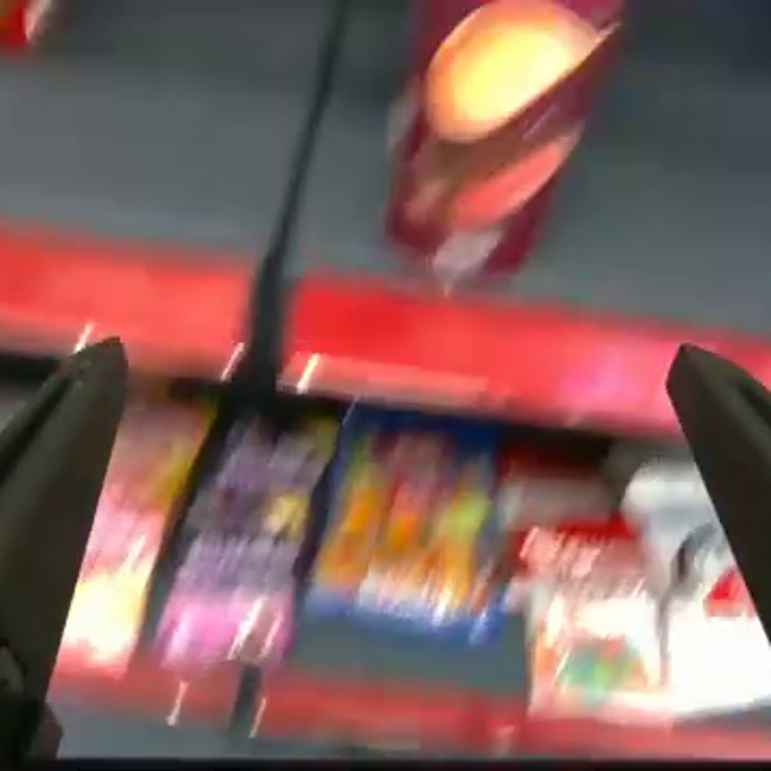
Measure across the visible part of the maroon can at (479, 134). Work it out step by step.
Actual size ≈ 6.0 cm
Endpoints: (404, 124), (572, 147)
Apparent size = √((572 - 404)² + (147 - 124)²) = 170 px
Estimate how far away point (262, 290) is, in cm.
28.0
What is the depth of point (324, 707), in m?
0.590
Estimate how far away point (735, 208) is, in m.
0.359
